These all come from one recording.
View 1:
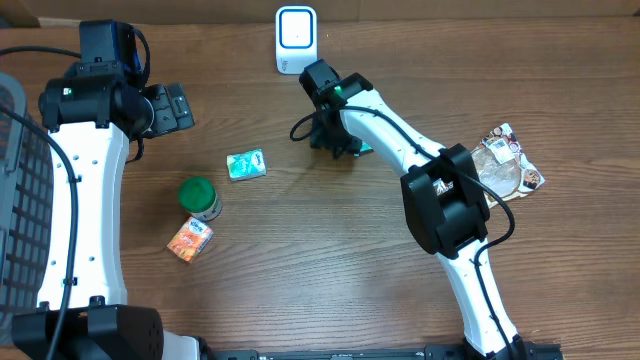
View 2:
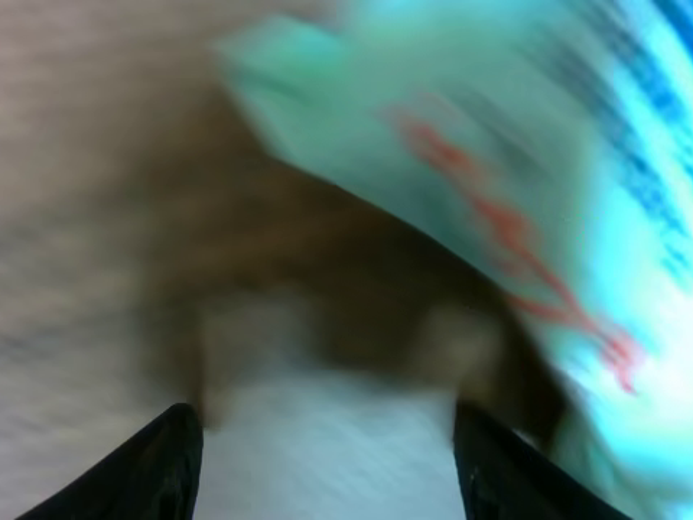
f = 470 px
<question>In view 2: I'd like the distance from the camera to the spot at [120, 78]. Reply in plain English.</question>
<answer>I'd estimate 80 mm.</answer>
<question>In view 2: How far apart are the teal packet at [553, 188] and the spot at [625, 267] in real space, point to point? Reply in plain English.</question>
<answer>approx 20 mm</answer>
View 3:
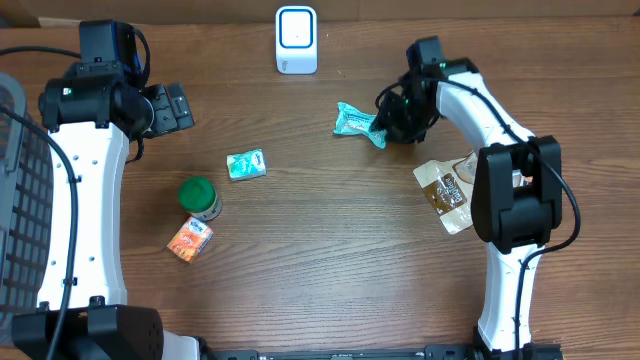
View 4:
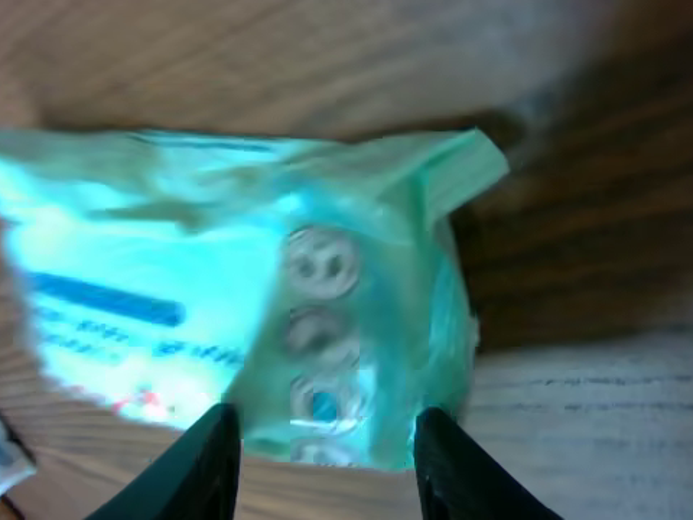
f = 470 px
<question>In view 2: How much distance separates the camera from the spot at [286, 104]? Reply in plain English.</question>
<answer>About 80 mm from the camera.</answer>
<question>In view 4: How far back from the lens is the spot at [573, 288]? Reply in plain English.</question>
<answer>The camera is 85 mm from the spot at [573, 288].</answer>
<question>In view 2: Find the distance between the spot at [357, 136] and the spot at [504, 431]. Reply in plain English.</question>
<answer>Around 56 mm.</answer>
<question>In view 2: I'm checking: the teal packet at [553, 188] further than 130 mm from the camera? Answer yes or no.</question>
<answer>no</answer>
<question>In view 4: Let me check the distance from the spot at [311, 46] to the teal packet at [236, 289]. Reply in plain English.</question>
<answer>approx 49 mm</answer>
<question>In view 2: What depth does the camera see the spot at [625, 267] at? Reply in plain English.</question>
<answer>Roughly 86 mm.</answer>
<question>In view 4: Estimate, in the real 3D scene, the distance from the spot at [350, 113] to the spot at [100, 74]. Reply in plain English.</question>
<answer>I'd say 66 mm.</answer>
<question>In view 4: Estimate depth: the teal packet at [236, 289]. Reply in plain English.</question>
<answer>The camera is 96 mm from the teal packet at [236, 289].</answer>
